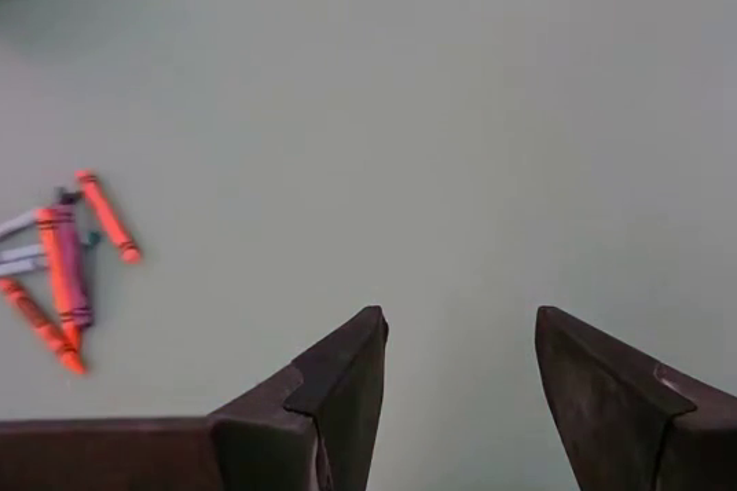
Is a leftward sweep from the image centre the one that risks meeting the crayon group? Format: JSON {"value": "yes"}
A puck slides from the crayon group horizontally toward the right border of the image. Will it go over the image's central vertical line? Format: JSON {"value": "yes"}
Would tapping the pink-purple crayon from the left move it closer to the middle of the image? Format: JSON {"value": "yes"}
